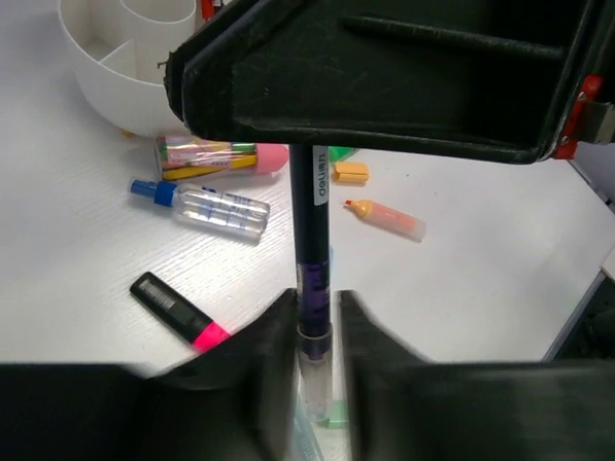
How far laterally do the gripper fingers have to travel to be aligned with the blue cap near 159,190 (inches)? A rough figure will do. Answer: 6 inches to the left or so.
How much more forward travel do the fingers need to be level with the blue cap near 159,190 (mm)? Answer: 196 millimetres along the approach axis.
